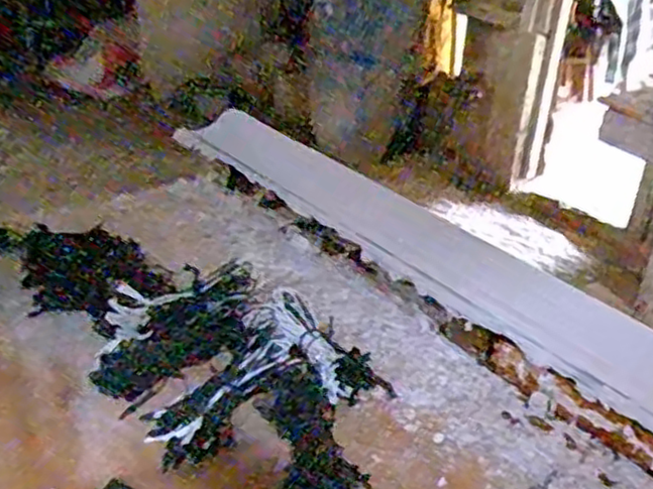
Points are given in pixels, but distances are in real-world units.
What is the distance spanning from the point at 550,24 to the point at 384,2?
0.62m

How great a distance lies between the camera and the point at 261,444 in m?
0.56

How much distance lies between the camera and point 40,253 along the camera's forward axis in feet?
2.34

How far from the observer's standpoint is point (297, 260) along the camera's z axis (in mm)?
821

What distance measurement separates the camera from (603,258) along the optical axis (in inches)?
96.01

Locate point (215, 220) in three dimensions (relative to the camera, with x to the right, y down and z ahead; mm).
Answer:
(-137, -28, 897)

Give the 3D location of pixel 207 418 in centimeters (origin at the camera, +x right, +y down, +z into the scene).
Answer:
(-9.4, 13.8, 55.7)

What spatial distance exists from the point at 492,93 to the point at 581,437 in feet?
7.39

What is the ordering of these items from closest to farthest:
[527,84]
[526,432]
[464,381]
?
[526,432]
[464,381]
[527,84]

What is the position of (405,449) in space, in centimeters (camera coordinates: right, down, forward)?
(6.5, 17.0, 57.2)

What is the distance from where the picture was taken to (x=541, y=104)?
8.757 feet

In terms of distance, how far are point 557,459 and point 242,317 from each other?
0.30 meters

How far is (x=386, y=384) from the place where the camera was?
2.116 feet

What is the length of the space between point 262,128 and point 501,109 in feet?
6.35

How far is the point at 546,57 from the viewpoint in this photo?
102.89 inches

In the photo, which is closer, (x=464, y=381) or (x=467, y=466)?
(x=467, y=466)

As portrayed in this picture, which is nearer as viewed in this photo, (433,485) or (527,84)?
(433,485)

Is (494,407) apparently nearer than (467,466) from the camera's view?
No

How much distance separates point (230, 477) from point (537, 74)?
238.1cm

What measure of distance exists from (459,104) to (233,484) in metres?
2.39

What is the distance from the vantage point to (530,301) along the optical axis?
0.81m

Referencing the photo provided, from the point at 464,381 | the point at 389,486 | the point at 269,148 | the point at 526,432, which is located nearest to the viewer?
the point at 389,486

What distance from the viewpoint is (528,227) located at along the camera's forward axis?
263.2 centimetres
